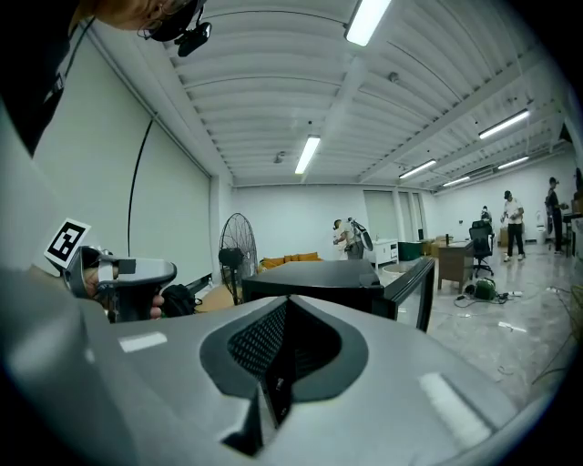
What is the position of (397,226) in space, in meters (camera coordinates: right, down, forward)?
(3.537, -0.107, 3.876)

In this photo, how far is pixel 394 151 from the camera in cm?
235.5

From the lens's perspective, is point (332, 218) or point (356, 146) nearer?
point (356, 146)

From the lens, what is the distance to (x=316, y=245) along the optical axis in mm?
3622

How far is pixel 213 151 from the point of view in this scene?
2.05 m

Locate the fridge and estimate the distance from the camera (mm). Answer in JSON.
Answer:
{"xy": [313, 278], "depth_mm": 376}

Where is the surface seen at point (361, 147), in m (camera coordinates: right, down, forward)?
(1.454, -1.683, 2.409)

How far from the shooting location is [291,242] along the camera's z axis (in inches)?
140.46

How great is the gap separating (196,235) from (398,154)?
13.845ft

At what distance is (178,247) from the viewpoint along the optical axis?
1.50 m

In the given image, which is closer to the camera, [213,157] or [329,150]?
[213,157]

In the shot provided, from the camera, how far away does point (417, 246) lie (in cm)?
318.0

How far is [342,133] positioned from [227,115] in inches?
72.67

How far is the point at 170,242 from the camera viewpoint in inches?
53.53

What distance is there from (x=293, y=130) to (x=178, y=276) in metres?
2.72

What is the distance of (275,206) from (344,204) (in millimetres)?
1976

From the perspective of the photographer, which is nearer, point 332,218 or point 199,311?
point 199,311

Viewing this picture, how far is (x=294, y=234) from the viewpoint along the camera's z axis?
3.59 m
